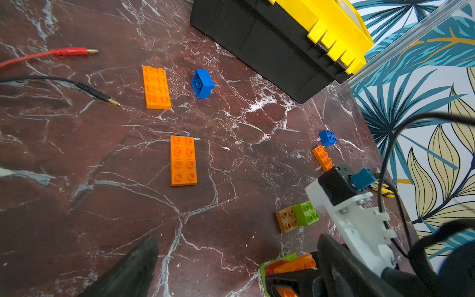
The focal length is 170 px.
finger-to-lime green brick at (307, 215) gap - 21.4 cm
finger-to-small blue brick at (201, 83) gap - 23.8 cm
